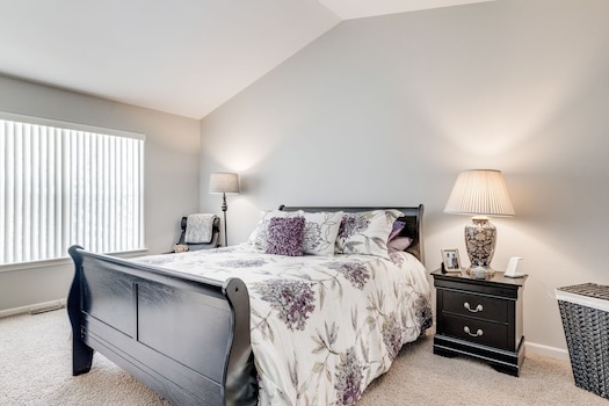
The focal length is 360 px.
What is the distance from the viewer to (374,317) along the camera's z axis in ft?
7.36

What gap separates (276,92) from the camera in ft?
13.8

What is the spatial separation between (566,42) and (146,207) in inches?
174

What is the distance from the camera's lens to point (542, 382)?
7.59 ft

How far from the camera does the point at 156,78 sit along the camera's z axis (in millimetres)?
3793

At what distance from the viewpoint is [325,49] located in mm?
3798

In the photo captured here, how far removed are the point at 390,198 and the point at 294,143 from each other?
4.27ft

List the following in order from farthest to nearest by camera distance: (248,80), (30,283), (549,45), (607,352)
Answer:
(248,80), (30,283), (549,45), (607,352)

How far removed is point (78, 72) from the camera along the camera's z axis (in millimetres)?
3367

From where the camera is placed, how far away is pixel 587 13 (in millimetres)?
2594

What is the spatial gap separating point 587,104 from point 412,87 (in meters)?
1.26

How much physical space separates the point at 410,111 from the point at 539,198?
1.25 meters

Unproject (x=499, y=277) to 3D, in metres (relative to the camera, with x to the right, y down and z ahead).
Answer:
(1.35, 0.52, 2.58)

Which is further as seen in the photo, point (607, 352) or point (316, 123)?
point (316, 123)

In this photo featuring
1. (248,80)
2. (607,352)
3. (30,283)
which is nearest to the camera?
(607,352)

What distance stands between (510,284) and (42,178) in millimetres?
4252

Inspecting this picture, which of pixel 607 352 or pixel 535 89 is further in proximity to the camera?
pixel 535 89

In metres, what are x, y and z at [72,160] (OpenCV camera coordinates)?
(-2.54, -0.46, 3.74)

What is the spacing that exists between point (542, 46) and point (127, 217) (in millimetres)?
4426

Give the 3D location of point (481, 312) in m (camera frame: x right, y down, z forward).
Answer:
(1.21, 0.75, 2.52)

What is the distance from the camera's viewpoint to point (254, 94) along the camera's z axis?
4401 millimetres

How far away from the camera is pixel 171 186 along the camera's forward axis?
4.70m

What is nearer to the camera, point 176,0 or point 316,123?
point 176,0
